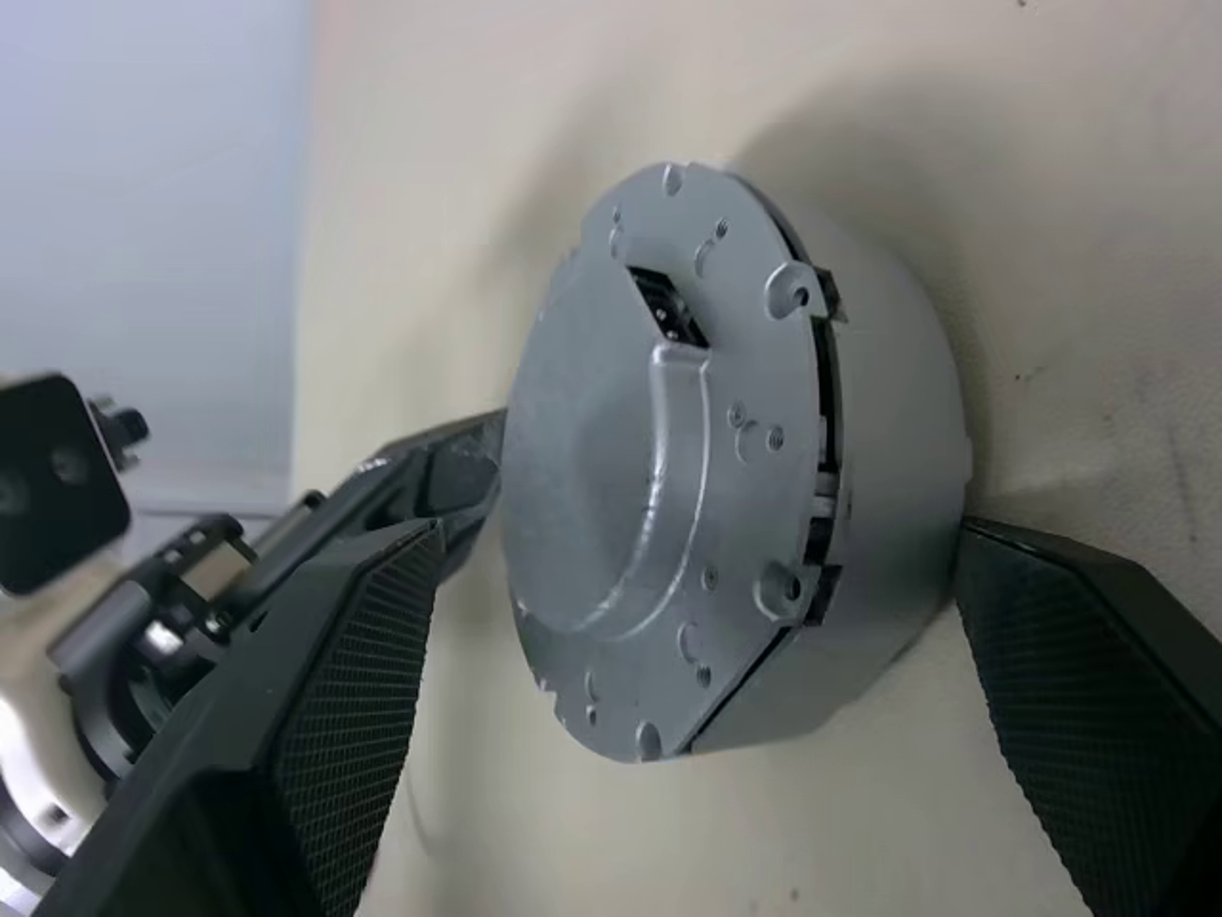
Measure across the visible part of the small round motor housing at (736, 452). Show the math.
Real size ≈ 7.5 cm
Opposite edges: (736, 178), (736, 746)
Size in the image = 746 - 178 = 568 px
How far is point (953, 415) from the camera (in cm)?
9.5
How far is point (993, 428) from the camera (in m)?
0.098
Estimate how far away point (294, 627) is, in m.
0.069
